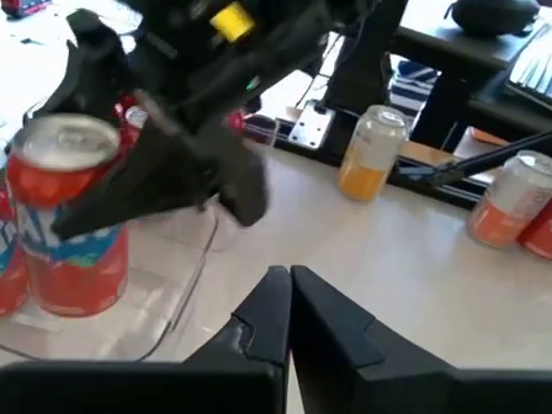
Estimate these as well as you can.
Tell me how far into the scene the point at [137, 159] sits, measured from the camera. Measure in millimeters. Depth: 199mm.
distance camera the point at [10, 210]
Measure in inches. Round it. Looks like 12in.
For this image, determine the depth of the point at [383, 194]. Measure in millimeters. Around 621mm.
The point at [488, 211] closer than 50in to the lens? Yes.
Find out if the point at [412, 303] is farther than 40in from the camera No.
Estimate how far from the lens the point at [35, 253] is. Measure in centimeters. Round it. Its depth is about 22cm.
